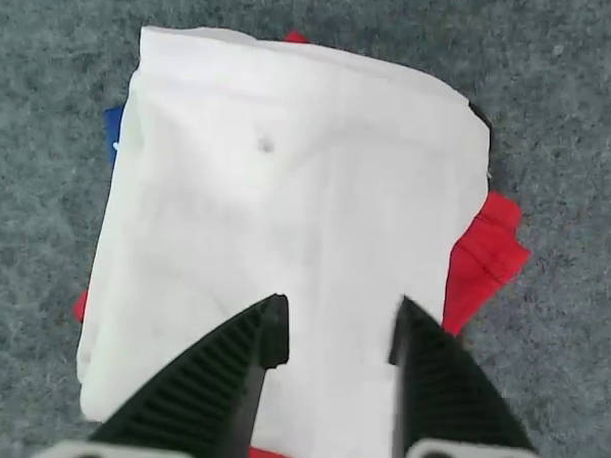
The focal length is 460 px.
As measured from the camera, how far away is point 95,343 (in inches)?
7.59

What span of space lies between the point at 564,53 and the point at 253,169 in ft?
0.649

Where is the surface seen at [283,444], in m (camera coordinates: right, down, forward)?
(-0.009, 0.086, 0.183)

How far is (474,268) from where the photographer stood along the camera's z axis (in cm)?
20.8

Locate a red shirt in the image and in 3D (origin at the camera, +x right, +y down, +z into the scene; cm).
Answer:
[488, 256], at (8.4, 1.3, 20.8)

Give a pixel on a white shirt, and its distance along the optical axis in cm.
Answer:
(284,214), 18.9 cm

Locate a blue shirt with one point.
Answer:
(111,126)

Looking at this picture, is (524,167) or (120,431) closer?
(120,431)

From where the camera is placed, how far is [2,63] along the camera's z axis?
0.226 m

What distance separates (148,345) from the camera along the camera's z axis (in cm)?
18.5

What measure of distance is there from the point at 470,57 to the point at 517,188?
7.8cm

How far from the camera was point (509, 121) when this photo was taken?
0.846 ft

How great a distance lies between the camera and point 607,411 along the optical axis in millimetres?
284

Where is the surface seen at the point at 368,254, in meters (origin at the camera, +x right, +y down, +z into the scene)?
(0.026, 0.010, 0.186)

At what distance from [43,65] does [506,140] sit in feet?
0.800

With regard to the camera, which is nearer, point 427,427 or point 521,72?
point 427,427

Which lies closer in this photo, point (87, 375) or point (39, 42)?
point (87, 375)

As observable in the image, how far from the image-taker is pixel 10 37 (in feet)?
0.739

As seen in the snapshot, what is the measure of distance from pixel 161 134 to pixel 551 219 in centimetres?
22.0

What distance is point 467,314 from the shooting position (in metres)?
0.207
